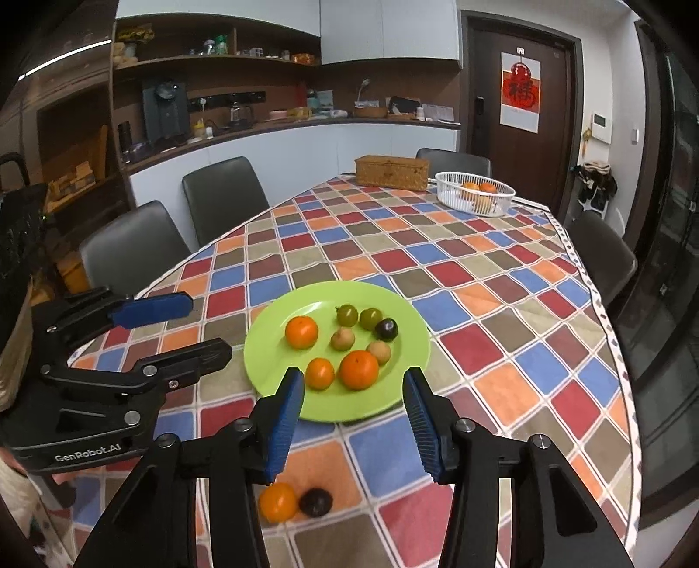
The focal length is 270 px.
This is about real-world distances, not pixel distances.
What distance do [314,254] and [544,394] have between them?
448 mm

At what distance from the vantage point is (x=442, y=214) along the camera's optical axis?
2.223ft

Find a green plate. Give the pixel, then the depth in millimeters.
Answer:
[393,393], 251 millimeters

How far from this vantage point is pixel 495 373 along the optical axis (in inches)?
11.12

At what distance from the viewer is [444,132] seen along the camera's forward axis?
4.913 ft

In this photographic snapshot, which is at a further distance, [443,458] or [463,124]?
[463,124]

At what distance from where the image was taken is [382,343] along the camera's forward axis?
29.1cm

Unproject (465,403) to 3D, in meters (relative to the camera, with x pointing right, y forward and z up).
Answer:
(0.120, 0.255, -0.109)

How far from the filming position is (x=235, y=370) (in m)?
0.297

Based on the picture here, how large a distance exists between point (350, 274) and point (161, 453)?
405 millimetres

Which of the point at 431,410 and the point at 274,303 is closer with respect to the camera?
the point at 431,410

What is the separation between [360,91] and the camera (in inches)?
67.20

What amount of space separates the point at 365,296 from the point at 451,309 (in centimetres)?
12.5

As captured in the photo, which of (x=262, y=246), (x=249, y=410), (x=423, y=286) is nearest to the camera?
(x=249, y=410)

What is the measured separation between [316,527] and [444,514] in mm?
109

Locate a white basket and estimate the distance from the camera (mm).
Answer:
(475,192), 618 mm

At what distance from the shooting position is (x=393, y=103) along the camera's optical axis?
1641 mm

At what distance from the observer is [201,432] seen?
22.9 centimetres

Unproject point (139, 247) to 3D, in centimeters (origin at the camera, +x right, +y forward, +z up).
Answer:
(-70.7, 66.8, 17.8)

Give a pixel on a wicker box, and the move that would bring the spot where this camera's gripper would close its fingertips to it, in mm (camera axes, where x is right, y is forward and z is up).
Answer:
[391,171], offset (129, 714, 478)

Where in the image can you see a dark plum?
(387, 329)
